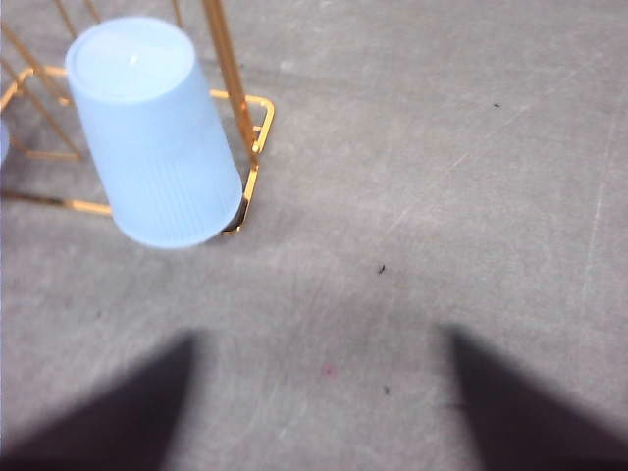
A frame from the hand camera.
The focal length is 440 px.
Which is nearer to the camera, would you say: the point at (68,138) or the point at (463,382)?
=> the point at (463,382)
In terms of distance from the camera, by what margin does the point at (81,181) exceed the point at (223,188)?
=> 8 centimeters
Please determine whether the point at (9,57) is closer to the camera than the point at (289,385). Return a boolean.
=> false
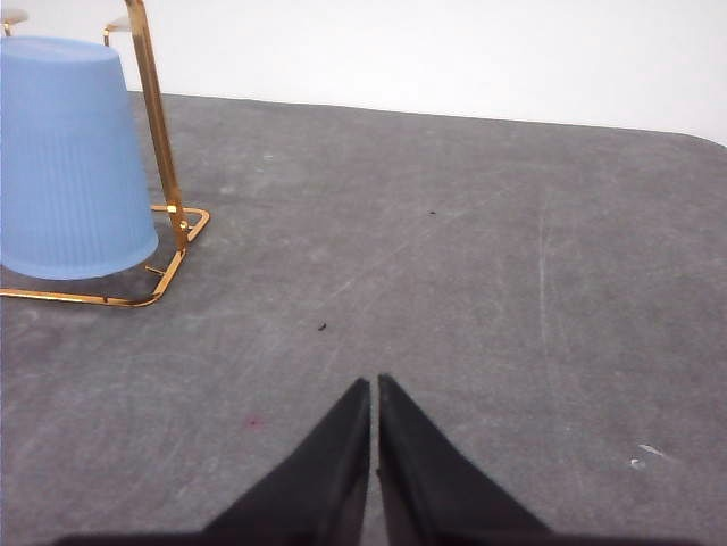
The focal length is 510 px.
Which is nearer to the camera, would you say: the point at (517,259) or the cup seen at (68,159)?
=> the cup seen at (68,159)
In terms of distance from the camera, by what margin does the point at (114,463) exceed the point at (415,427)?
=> 13 centimeters
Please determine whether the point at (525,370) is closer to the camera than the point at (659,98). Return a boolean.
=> true
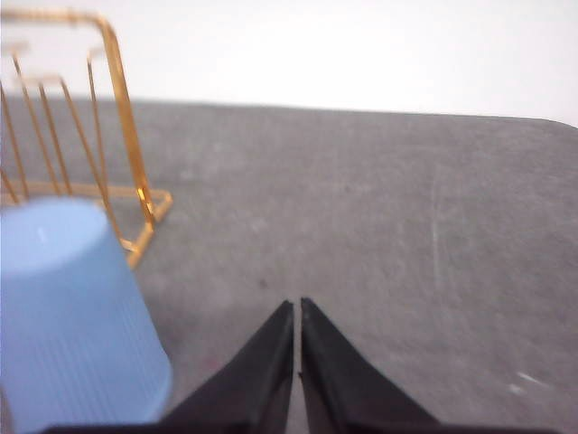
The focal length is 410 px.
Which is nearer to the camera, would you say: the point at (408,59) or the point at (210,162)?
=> the point at (210,162)
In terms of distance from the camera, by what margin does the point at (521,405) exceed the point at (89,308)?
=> 5 centimeters
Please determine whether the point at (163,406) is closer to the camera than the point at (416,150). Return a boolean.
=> true
